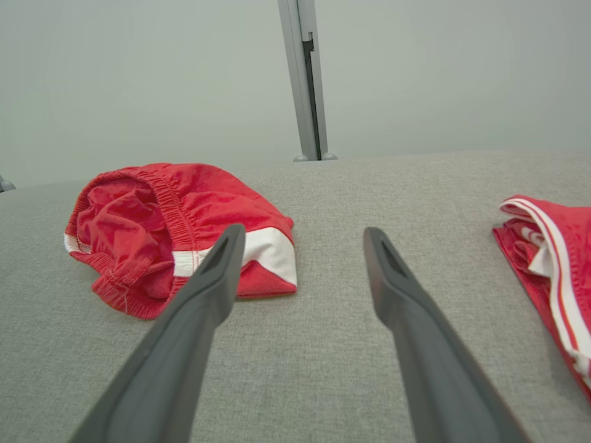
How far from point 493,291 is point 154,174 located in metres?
0.288

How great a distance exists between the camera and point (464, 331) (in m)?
0.189

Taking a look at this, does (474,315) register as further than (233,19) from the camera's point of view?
No

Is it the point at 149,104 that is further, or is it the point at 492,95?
the point at 149,104

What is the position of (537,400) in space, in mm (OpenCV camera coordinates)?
(131, 98, 153)

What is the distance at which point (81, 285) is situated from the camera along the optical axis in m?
0.279

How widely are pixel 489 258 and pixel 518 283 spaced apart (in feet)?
0.090

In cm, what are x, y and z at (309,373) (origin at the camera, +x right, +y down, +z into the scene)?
(0.9, 9.3, 18.4)

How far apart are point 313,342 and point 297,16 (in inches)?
23.91

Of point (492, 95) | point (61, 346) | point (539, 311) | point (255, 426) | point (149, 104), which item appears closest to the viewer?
point (255, 426)

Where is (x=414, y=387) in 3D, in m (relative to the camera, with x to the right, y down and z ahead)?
(0.025, 0.036, 0.063)

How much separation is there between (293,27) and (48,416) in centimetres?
65.9

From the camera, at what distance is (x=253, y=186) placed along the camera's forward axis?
391 millimetres

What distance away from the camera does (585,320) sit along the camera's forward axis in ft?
0.537

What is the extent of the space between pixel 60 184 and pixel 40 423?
46.8 cm

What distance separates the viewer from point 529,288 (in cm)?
20.3

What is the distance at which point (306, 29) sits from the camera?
1.915ft

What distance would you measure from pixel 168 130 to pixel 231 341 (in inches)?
26.96

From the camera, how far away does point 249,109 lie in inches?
27.16

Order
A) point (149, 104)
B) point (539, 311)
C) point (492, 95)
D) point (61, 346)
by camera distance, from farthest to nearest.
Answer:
point (149, 104) → point (492, 95) → point (61, 346) → point (539, 311)

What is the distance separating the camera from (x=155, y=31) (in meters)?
0.624

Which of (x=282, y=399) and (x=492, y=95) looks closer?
(x=282, y=399)

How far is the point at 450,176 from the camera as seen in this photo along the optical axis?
342 mm
